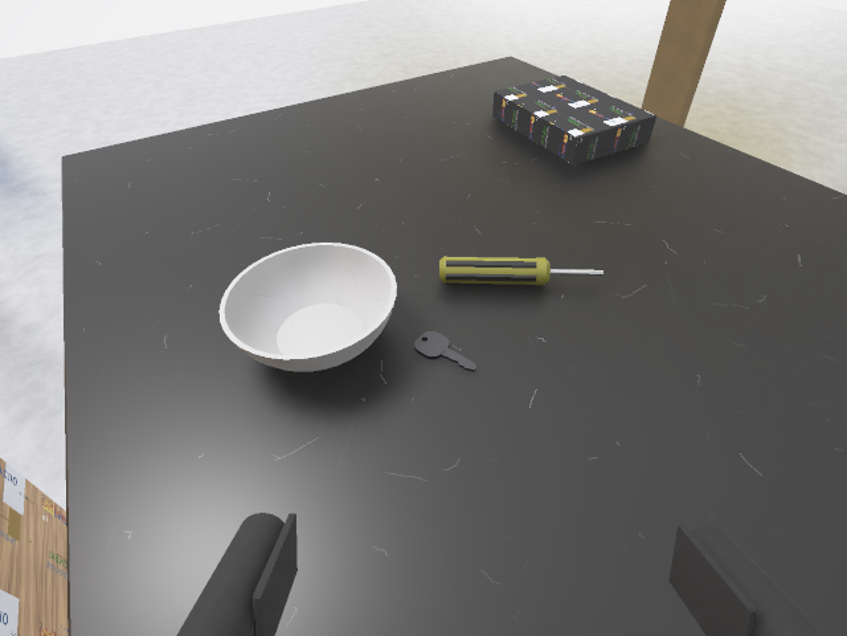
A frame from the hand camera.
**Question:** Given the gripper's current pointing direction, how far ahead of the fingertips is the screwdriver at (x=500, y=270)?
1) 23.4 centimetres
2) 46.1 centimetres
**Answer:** 1) 23.4 centimetres

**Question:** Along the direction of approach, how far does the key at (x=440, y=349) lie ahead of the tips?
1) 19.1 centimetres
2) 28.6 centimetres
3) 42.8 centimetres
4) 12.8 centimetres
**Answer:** 1) 19.1 centimetres

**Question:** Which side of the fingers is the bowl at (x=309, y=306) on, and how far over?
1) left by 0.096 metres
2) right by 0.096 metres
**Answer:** 1) left by 0.096 metres

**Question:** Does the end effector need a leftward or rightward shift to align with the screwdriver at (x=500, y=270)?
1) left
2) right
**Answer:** 2) right

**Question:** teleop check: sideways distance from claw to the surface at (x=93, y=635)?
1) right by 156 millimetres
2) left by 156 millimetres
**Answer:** 2) left by 156 millimetres

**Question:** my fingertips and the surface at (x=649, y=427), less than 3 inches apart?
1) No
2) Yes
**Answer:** 1) No

